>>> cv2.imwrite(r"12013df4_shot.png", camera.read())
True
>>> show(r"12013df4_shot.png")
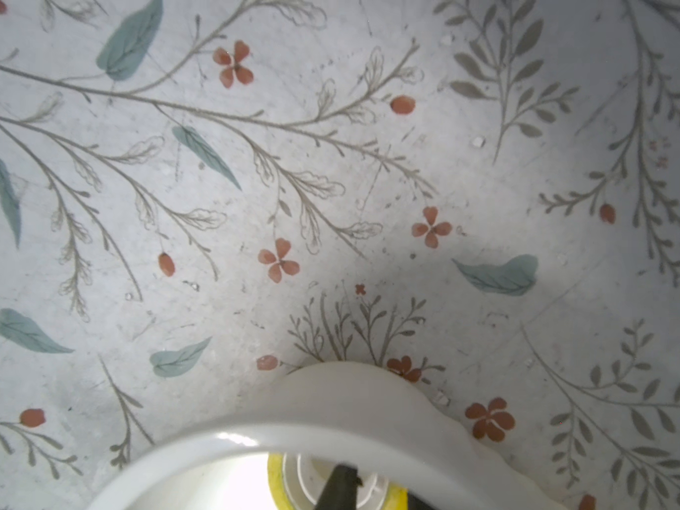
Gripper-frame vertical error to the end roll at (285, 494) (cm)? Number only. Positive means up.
-3.1

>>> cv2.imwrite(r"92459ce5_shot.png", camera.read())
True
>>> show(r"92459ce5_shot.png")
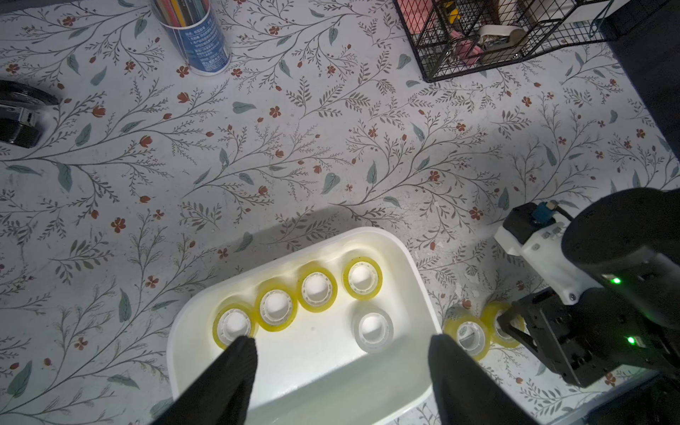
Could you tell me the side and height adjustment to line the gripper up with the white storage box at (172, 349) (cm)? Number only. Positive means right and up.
[-15.0, -11.2]

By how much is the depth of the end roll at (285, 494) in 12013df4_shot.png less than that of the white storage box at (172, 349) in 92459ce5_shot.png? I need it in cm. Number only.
8.9

